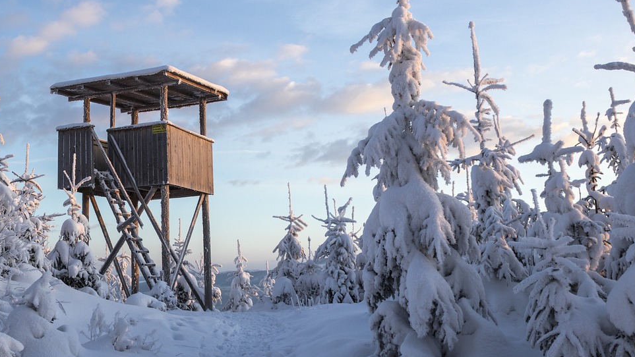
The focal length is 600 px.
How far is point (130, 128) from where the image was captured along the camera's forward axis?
66.5 ft

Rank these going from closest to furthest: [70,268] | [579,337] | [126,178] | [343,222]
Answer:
1. [579,337]
2. [70,268]
3. [126,178]
4. [343,222]

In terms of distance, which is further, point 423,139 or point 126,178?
point 126,178

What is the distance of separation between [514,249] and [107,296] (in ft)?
39.0

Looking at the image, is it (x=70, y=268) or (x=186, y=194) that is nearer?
(x=70, y=268)

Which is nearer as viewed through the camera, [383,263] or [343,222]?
[383,263]

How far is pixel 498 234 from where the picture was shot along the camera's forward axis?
12.9 meters

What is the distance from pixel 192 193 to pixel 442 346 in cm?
1497

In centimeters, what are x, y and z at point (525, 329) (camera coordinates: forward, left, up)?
(1210, -407, -297)

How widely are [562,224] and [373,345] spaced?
4842mm

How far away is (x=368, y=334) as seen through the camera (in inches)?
485

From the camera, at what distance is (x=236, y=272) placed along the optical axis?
99.9 ft

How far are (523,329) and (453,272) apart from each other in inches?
138

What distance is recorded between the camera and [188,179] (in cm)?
2102

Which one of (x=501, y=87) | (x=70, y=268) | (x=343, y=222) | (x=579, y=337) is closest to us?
(x=579, y=337)

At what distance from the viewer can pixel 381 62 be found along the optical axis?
35.5 feet

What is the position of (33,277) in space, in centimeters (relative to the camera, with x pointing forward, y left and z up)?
(1288, 622, -218)

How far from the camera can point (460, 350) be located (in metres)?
9.12

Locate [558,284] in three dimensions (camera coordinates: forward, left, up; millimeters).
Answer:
(7945, -3105, -1368)

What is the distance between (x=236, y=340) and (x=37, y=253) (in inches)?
207

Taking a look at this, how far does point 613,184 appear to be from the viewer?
10187 millimetres

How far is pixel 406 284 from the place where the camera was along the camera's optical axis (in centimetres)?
932

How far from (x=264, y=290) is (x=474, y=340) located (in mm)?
26471
